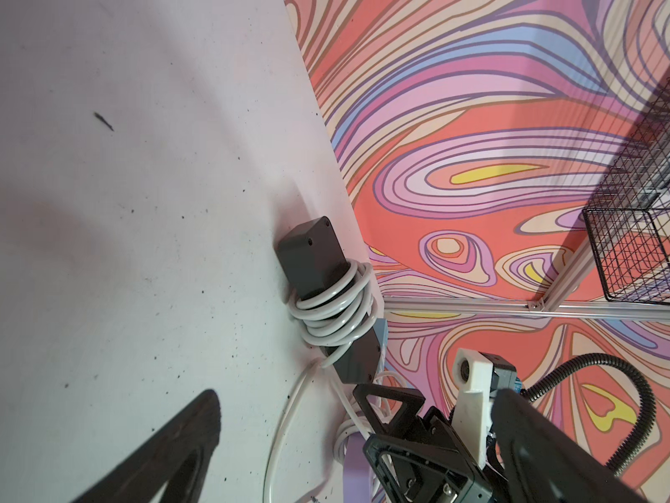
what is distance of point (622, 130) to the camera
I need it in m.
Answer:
0.356 m
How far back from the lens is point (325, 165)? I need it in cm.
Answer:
37.1 cm
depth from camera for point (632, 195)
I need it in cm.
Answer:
38.3 cm
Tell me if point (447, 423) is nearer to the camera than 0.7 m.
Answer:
Yes
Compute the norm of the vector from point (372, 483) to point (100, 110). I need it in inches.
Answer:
15.2 in
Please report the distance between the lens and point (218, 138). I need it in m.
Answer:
0.184 m
